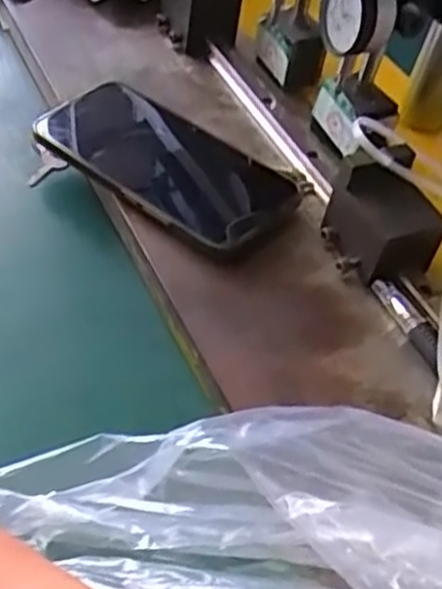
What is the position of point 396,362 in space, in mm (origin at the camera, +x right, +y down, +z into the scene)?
(88, 36, 392)

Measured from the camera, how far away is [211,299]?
15.86 inches

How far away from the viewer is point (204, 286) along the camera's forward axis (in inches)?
16.08

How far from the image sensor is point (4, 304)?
41.9 centimetres

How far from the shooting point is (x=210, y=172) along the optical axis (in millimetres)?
583

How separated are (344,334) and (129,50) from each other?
29.0 cm

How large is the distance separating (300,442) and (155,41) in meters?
0.384

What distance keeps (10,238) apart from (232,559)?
255 millimetres

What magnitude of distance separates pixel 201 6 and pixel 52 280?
0.233 metres

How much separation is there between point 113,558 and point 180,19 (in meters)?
0.400

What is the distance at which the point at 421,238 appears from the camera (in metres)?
0.412

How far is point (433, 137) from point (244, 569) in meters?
0.356

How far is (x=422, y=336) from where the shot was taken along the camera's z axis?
0.393 metres

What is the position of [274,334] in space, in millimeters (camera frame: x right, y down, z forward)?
(26, 21, 387)

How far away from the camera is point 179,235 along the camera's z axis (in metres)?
0.429

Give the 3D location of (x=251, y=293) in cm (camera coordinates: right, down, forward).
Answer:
(1.5, 0.0, 40.0)

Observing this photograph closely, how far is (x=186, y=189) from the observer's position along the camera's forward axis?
1.165m

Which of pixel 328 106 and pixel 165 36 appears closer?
pixel 328 106

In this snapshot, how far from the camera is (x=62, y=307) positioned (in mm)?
422
